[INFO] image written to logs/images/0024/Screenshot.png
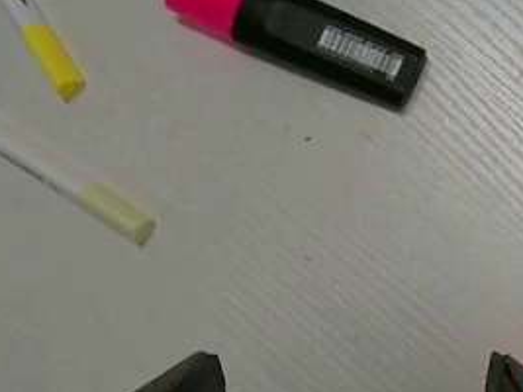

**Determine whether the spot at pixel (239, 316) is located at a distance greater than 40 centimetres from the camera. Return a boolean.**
false

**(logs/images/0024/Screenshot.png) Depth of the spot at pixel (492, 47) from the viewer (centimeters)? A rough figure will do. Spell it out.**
twenty-nine centimetres

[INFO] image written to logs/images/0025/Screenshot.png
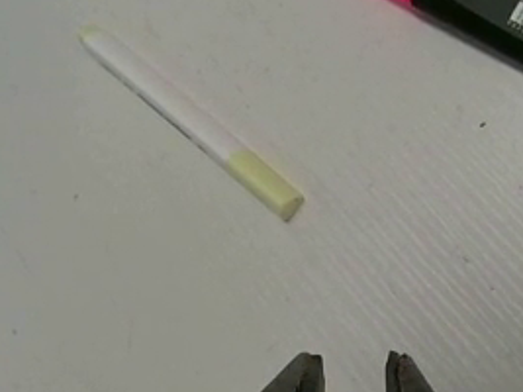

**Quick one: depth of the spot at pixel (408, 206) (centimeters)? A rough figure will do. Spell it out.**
twenty-seven centimetres

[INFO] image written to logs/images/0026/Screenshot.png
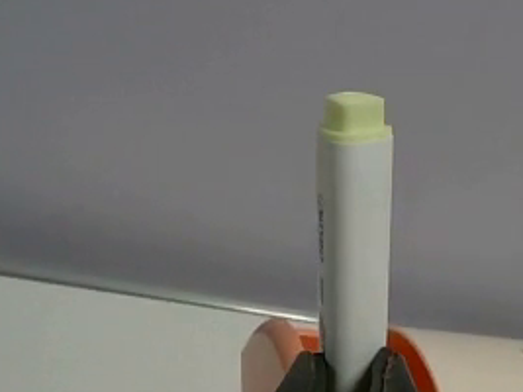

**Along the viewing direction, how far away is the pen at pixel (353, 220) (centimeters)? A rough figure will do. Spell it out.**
fourteen centimetres

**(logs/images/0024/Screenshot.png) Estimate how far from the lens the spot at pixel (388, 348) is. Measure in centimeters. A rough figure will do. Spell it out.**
twenty-nine centimetres

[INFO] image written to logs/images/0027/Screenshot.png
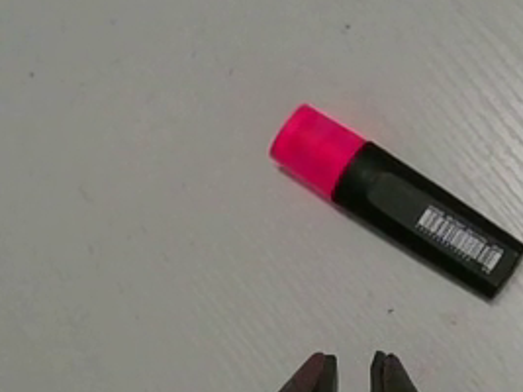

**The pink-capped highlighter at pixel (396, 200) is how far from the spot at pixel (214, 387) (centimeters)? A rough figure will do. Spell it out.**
ten centimetres

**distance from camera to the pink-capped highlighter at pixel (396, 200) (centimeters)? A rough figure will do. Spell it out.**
twenty-eight centimetres

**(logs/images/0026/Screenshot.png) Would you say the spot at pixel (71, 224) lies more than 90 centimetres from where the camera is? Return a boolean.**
false

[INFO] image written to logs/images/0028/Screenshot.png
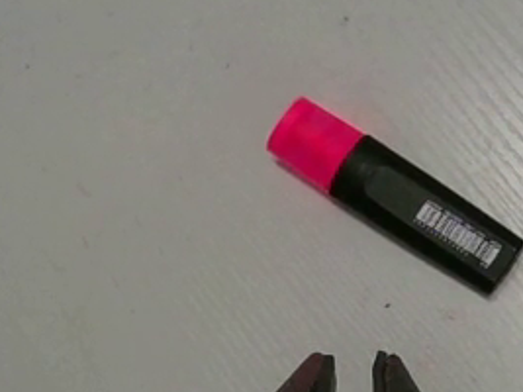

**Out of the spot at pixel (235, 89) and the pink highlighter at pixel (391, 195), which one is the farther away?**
the spot at pixel (235, 89)

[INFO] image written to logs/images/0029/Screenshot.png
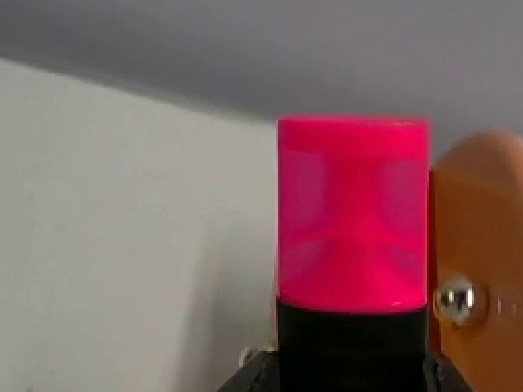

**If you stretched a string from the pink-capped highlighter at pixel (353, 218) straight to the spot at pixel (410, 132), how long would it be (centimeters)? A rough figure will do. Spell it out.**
two centimetres

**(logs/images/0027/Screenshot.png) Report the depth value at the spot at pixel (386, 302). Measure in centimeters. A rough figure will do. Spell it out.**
twenty-nine centimetres

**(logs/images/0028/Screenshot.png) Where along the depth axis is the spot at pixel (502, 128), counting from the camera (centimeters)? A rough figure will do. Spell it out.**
twenty-nine centimetres

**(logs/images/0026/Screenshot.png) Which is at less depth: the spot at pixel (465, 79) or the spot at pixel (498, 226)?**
the spot at pixel (465, 79)

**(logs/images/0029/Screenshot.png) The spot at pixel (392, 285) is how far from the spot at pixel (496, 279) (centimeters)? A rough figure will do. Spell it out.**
seventeen centimetres

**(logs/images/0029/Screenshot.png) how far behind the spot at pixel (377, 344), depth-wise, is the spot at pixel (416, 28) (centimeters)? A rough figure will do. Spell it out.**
forty-seven centimetres

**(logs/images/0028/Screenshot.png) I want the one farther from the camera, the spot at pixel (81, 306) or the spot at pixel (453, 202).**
the spot at pixel (81, 306)

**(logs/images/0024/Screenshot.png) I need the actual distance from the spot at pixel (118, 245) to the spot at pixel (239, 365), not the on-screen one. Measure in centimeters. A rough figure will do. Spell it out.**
seven centimetres

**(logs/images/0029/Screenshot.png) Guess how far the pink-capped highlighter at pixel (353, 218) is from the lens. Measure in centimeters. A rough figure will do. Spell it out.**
thirteen centimetres

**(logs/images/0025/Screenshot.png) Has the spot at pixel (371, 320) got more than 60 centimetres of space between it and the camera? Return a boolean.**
false

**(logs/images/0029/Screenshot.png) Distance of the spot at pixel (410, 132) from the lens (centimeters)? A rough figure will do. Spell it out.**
thirteen centimetres

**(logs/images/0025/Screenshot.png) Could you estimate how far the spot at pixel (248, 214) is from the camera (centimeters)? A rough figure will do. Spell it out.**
thirty-one centimetres

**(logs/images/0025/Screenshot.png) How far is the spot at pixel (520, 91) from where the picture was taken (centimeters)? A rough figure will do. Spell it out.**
twenty-six centimetres

